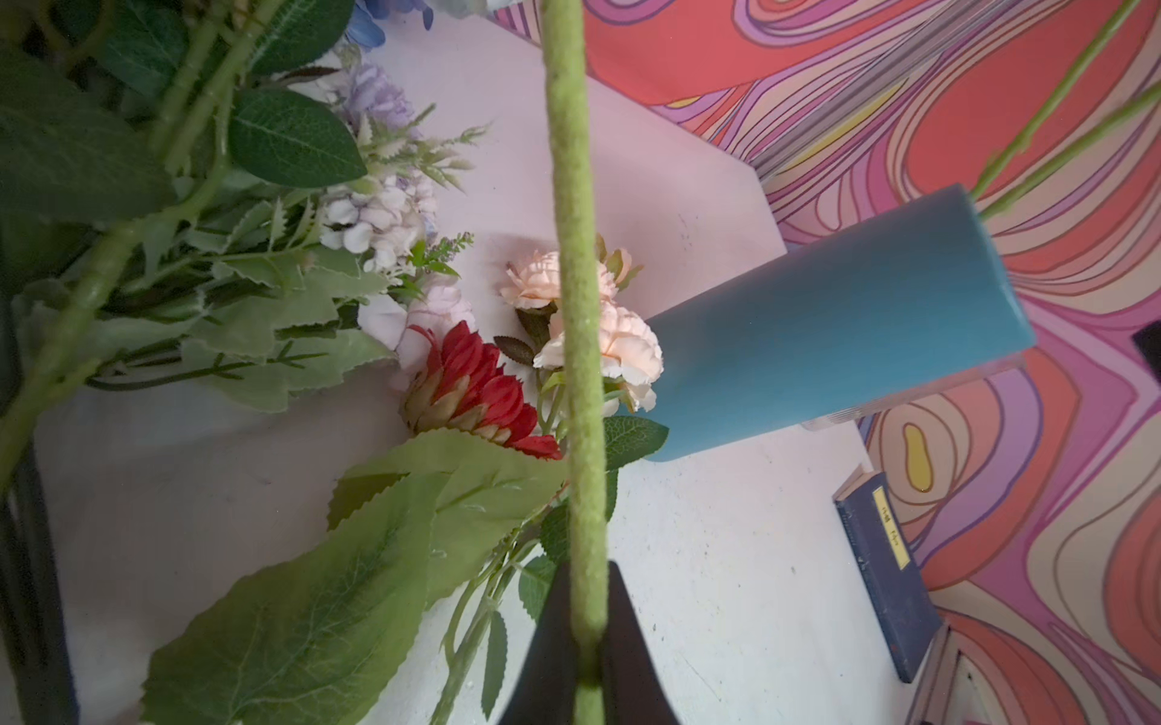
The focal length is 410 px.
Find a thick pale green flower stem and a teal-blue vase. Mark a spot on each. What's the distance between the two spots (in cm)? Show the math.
Thick pale green flower stem: at (582, 434), depth ≈ 6.5 cm
Teal-blue vase: at (889, 308), depth ≈ 17.9 cm
Difference across the image ≈ 13.8 cm
Depth difference = 17.9 - 6.5 = 11.4 cm
Total distance = √(difference across the image² + depth difference²) = √(13.8² + 11.4²) = 17.9 cm
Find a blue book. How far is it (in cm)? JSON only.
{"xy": [909, 620], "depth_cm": 47.5}
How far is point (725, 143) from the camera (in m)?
0.683
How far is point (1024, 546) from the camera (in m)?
0.527
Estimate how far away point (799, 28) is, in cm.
52.3
